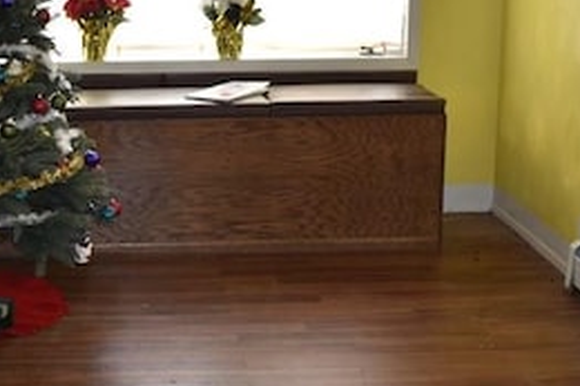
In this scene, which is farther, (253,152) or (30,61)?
(253,152)

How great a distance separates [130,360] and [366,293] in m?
1.17

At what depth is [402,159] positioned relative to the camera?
535 cm

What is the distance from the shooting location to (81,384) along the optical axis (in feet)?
12.7

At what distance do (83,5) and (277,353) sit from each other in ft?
7.01

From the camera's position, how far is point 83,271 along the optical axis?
5.05m

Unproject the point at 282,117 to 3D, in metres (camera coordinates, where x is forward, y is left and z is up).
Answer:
(5.21, 0.04, 0.34)

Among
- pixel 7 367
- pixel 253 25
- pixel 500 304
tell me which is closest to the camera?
pixel 7 367

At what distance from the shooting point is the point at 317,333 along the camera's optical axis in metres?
4.42

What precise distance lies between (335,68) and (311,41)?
7.5 inches

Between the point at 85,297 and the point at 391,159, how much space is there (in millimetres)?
1530

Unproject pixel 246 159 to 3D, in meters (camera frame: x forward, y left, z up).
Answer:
(5.22, 0.19, 0.15)

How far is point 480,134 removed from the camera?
20.0ft

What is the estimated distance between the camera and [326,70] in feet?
18.9

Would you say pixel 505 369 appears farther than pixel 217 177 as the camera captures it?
No

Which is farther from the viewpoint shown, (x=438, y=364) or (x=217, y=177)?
(x=217, y=177)

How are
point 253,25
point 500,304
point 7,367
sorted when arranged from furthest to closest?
point 253,25, point 500,304, point 7,367

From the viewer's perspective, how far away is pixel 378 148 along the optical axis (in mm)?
5320

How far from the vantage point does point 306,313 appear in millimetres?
4619

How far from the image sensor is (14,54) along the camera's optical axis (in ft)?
14.0

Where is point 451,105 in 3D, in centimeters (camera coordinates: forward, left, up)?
(601, -80, 44)

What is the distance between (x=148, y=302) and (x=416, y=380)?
3.90 feet

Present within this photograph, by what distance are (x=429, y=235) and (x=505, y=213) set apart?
680 millimetres
